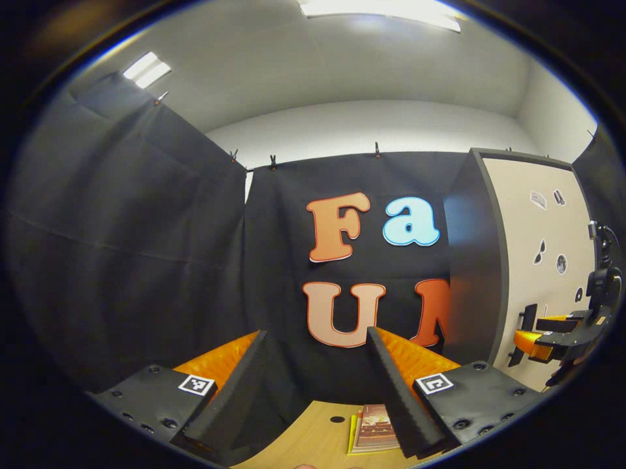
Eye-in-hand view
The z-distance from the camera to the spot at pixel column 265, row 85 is 1.75 m.
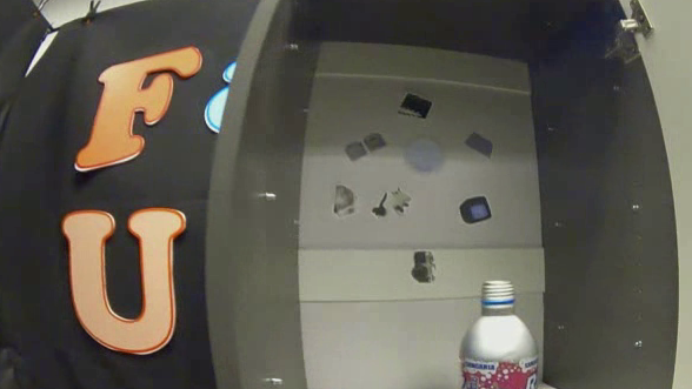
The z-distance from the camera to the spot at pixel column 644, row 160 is 0.29 m.
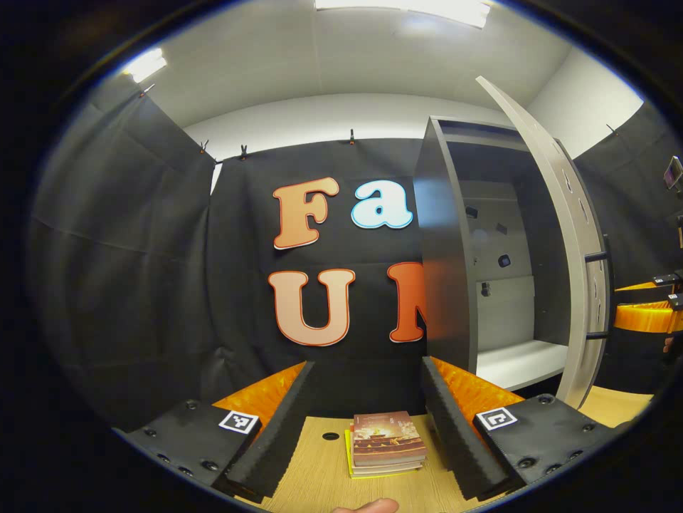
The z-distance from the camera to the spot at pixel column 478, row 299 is 0.56 m.
